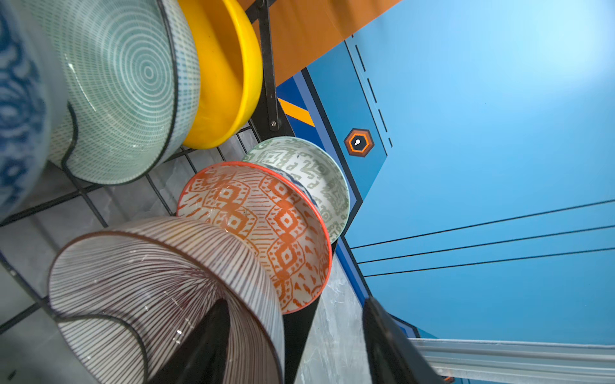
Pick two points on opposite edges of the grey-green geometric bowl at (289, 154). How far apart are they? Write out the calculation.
True span ≈ 10.2 cm
Edges: (266, 140), (348, 215)
Span in the image = √((348 − 266)² + (215 − 140)²) = 111 px
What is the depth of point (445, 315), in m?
0.432
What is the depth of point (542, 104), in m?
0.259
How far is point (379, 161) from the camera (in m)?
0.353
